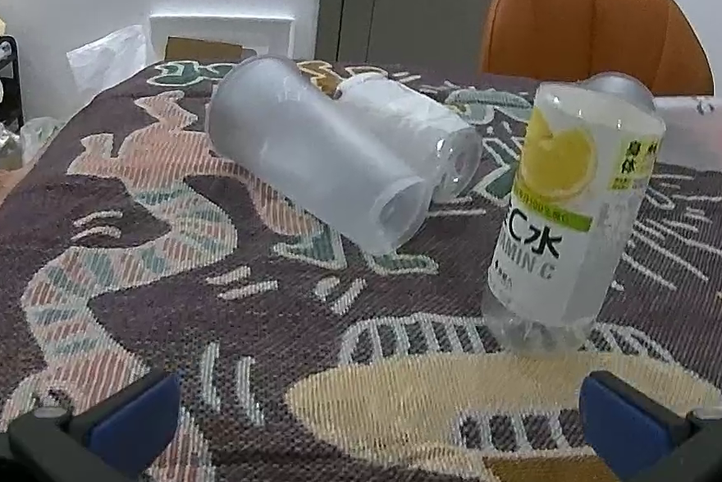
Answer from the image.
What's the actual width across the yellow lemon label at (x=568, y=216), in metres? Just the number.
0.056

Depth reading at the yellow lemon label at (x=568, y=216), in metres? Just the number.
0.253

